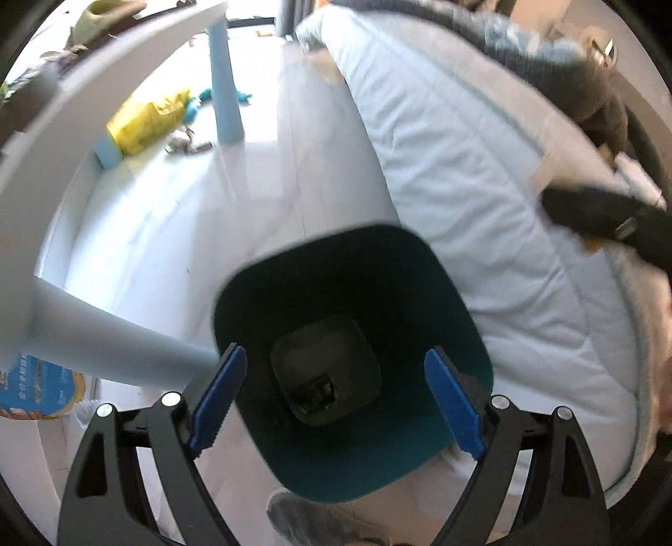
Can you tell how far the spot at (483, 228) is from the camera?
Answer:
8.5in
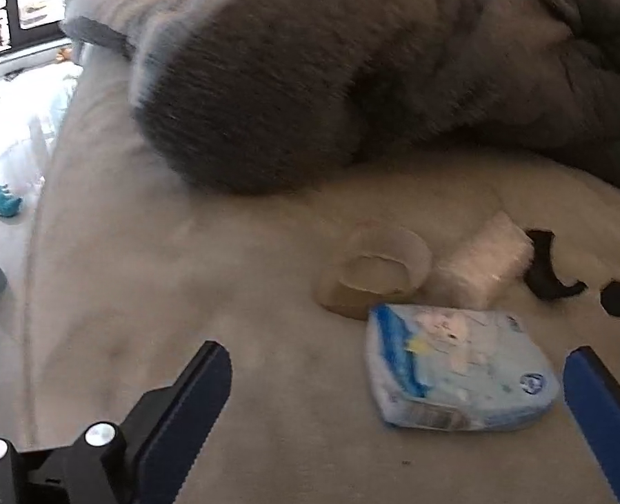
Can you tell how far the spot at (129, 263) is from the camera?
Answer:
8.0in
